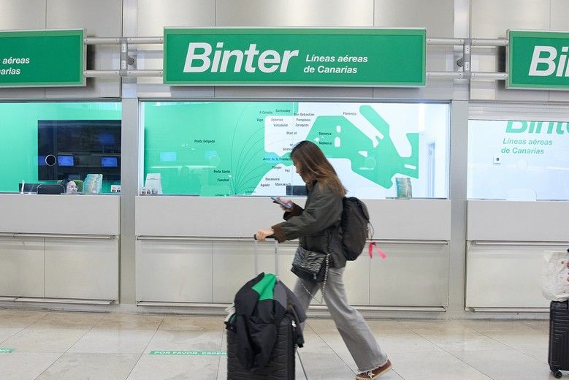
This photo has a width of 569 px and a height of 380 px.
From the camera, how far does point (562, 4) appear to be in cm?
680

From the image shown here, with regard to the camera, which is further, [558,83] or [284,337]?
[558,83]

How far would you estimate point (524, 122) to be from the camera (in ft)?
22.8

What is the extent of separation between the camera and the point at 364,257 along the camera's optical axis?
6.60 m

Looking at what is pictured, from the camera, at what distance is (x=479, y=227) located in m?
6.59

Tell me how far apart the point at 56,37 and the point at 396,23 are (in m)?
3.99

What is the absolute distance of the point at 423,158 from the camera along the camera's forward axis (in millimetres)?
6958

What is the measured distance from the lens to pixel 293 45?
6.57 metres

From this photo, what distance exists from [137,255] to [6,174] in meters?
2.17

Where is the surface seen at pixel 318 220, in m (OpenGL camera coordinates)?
(0.23, -0.21, -3.83)

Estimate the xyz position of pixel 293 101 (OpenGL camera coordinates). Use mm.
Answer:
(112, 1061, -6934)

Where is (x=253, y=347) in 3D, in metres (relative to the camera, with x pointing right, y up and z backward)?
(-0.20, -1.00, -3.57)

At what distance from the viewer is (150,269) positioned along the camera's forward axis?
664cm

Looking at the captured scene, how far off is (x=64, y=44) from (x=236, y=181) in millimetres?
2571

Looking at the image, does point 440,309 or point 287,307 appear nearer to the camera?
point 287,307

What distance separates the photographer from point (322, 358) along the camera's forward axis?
481 cm

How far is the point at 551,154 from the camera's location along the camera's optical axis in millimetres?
6996

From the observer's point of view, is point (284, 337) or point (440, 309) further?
point (440, 309)

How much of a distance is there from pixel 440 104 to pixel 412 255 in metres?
1.87

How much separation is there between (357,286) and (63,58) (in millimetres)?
4371

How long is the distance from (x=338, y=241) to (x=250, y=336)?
0.93m
